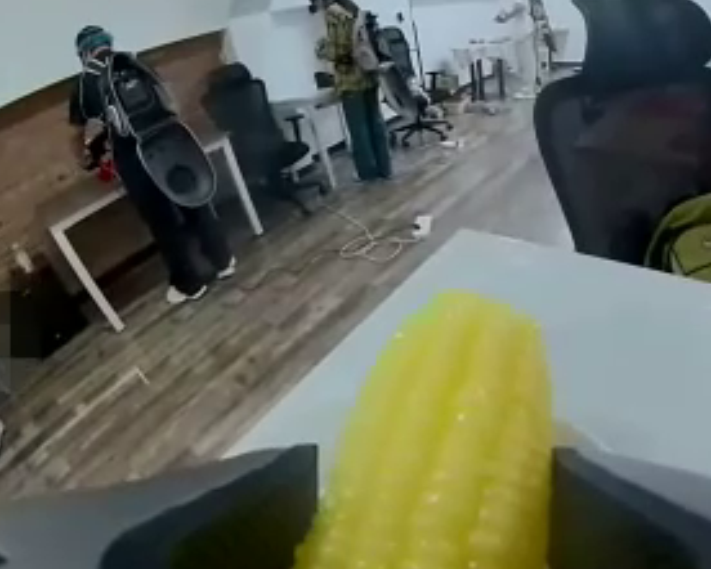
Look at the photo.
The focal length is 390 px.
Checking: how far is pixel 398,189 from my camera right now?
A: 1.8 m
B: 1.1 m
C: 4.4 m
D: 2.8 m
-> D
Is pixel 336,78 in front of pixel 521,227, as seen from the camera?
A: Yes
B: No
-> B
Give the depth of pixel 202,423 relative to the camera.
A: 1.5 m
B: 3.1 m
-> A
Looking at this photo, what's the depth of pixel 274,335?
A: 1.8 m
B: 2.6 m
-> A
